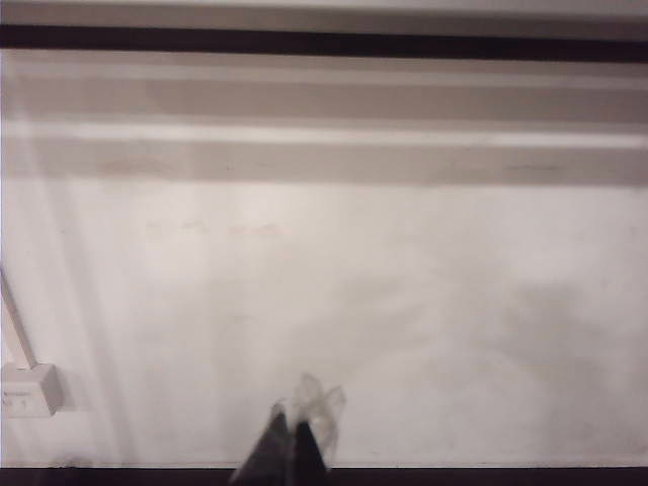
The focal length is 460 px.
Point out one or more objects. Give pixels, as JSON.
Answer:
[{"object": "white wall socket", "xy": [28, 389]}]

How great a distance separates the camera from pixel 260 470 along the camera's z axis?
0.080 m

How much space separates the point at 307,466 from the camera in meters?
0.081
